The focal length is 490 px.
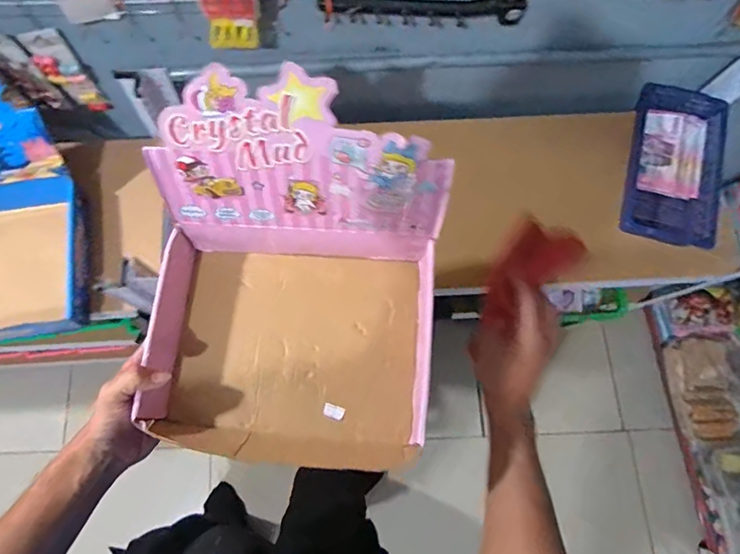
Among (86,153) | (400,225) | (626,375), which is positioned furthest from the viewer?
(626,375)

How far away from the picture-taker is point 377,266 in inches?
22.19

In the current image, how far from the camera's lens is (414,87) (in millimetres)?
758

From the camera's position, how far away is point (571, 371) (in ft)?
4.951

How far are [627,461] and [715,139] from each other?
95.5 cm

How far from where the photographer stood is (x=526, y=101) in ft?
2.726

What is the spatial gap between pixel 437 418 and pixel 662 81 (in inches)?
38.04

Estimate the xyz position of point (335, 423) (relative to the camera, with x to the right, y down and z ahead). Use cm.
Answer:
(-3.8, 15.0, 50.2)

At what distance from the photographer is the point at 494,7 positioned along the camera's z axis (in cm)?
61.9

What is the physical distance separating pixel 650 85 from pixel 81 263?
0.929m

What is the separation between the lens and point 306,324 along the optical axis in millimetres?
535

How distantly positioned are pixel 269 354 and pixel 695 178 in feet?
2.351

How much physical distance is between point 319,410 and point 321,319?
0.319 feet

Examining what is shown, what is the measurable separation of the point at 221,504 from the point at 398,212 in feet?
3.626

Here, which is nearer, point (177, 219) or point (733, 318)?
point (177, 219)

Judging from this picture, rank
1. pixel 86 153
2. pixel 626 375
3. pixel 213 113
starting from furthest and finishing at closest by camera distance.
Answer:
pixel 626 375 → pixel 86 153 → pixel 213 113

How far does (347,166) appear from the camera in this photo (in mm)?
432

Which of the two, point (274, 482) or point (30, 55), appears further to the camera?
point (274, 482)

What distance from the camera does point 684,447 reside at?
135.8cm

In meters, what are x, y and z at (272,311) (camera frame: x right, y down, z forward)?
(-0.110, 0.038, 0.532)

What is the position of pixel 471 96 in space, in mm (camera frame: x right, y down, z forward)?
(158, -291, 798)

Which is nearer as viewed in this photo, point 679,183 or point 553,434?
point 679,183

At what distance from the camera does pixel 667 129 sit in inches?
32.87
